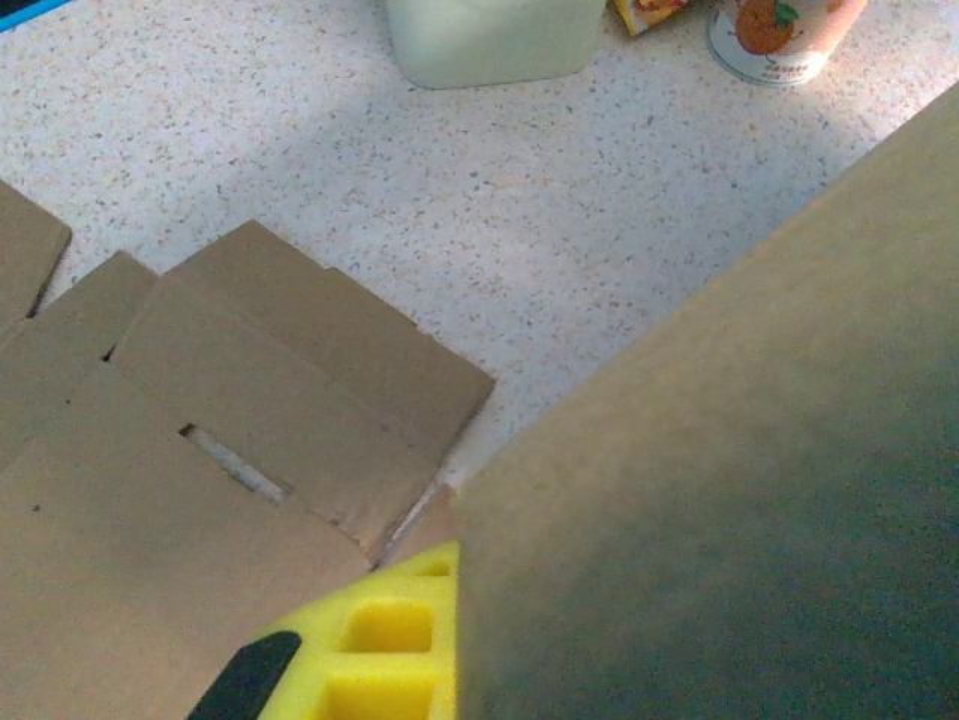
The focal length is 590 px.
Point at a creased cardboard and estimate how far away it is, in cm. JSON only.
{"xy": [261, 345], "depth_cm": 27.2}
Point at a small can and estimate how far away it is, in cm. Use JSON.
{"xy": [770, 41], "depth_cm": 31.9}
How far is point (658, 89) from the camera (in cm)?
34.2
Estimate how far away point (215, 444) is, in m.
0.27
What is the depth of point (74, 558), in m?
0.25
